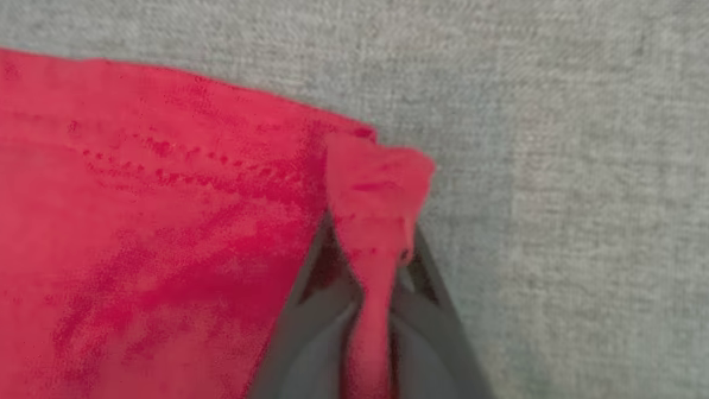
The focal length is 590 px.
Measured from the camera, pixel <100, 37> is 0.124 metres away.
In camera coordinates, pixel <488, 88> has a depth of 0.116 metres.
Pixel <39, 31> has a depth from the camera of 0.125 metres.
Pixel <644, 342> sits 0.112 metres from the camera.
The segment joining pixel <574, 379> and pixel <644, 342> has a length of 0.015 metres.
